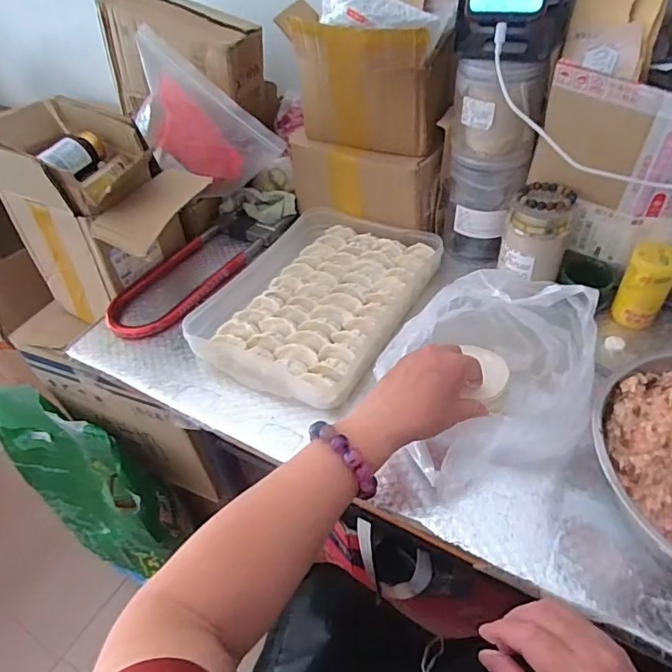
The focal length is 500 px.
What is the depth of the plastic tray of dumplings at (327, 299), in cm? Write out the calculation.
Endpoints: (375, 222), (254, 390)
Actual size ≈ 26.4 cm
Size in the image = √((375 − 254)² + (390 − 222)²) = 207 px
Distance = focal length × actual size ÷ size in the image = 500 × 26.4 ÷ 207 = 63.8 cm
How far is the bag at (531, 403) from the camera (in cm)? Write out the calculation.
Endpoints: (374, 375), (594, 375)
Actual size ≈ 20.8 cm
Size in the image = 594 − 374 = 220 px
Distance = focal length × actual size ÷ size in the image = 500 × 20.8 ÷ 220 = 47.3 cm
